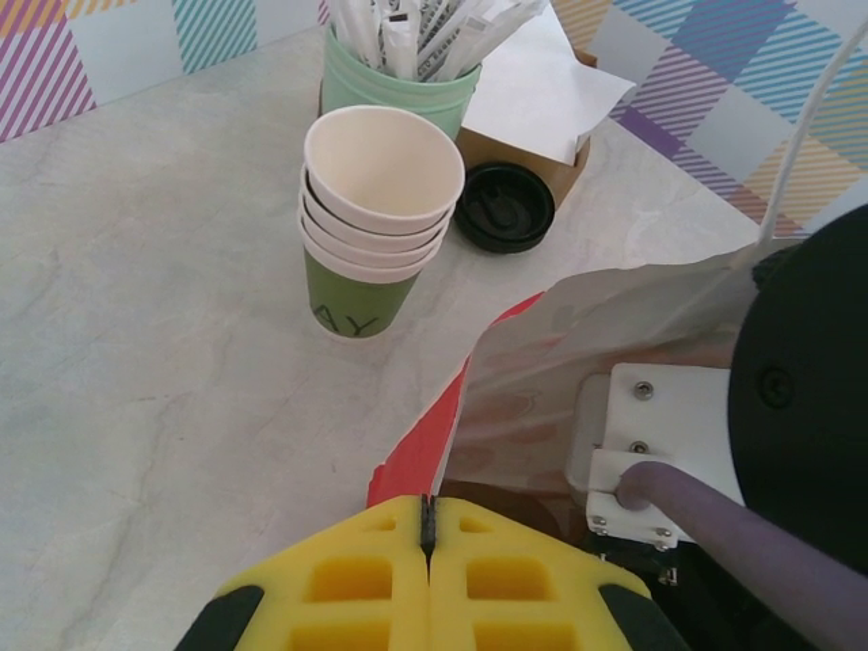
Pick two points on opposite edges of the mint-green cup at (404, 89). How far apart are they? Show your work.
Real span ≈ 10.1 cm
Endpoints: (323, 71), (468, 104)
Span in the image = √((468 − 323)² + (104 − 71)²) = 149 px
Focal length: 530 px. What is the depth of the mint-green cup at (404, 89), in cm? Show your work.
Distance from the camera = focal length × real span ÷ span in the image = 530 × 10.1 ÷ 149 = 35.9 cm
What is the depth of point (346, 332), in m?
0.38
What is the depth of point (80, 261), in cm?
38.4
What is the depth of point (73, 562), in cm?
29.2
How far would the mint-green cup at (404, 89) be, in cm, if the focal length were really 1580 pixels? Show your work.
Distance from the camera = focal length × real span ÷ span in the image = 1580 × 10.1 ÷ 149 = 107.1 cm
